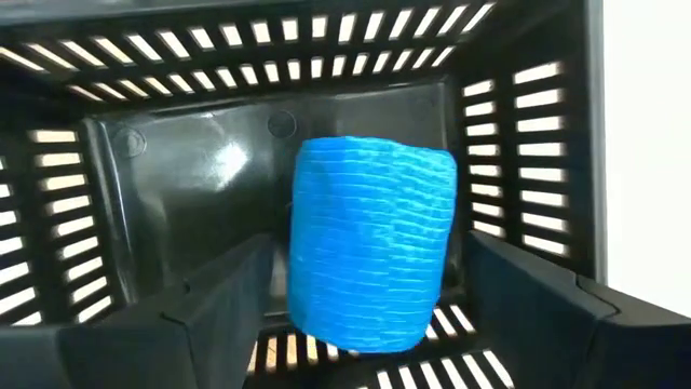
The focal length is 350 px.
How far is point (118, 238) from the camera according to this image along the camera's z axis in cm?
12.3

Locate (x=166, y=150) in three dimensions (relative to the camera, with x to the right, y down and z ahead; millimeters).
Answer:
(-62, -15, 123)

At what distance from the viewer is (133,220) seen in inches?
4.91

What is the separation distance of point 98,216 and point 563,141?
0.145 metres

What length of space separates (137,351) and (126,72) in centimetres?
7.9

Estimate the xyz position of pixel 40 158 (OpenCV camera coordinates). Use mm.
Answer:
(-86, -10, 99)

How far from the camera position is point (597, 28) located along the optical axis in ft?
0.277

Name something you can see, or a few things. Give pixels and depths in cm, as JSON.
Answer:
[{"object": "black slatted plastic basket", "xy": [173, 205], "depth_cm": 12.6}]

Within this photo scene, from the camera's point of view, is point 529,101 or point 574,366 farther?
point 529,101

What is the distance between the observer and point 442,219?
100 millimetres

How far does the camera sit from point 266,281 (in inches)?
3.84

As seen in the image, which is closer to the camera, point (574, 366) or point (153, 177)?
point (574, 366)

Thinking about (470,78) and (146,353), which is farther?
(470,78)

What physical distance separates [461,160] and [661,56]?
3.92 inches

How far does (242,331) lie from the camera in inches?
3.22

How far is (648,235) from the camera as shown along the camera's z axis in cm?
15.6

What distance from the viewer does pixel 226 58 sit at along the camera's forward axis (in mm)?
96
